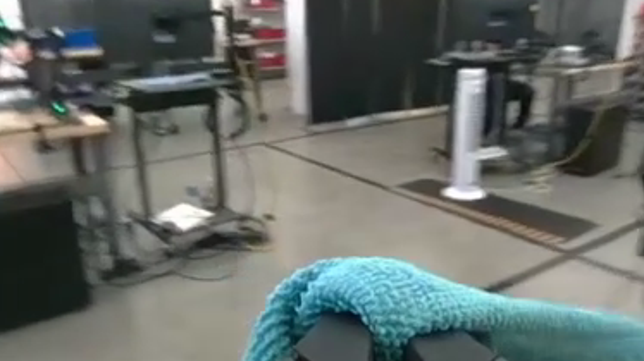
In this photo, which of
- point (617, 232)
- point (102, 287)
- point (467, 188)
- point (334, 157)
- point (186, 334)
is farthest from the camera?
point (334, 157)

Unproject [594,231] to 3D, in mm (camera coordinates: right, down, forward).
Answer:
(1786, 334, 3608)

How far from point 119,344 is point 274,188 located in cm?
220.5

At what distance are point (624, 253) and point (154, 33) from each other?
3024 millimetres

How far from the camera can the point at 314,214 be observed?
398.3cm

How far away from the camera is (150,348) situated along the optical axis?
2458 millimetres

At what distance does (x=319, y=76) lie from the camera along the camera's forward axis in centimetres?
592.3

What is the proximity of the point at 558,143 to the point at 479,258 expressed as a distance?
203.3 centimetres

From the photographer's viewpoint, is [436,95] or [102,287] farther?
[436,95]

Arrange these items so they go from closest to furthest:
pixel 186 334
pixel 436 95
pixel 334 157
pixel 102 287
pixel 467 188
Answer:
pixel 186 334 → pixel 102 287 → pixel 467 188 → pixel 334 157 → pixel 436 95

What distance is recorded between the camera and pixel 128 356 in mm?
2386

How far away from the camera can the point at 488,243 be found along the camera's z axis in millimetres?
3463

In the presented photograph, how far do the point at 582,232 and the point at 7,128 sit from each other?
3413 mm

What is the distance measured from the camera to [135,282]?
10.003 ft

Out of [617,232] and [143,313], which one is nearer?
[143,313]

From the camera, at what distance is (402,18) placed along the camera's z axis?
236.35 inches

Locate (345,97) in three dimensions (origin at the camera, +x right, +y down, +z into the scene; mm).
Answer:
(252, -891, 6069)

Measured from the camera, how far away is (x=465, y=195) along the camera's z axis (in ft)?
14.142

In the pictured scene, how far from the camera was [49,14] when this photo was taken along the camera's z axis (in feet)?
14.500

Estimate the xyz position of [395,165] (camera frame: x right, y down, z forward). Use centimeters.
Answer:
(65.6, -12.6, 501.0)

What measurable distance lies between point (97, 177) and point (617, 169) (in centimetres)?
425.2

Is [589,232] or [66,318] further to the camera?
[589,232]

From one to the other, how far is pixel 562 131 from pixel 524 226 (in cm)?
144.1
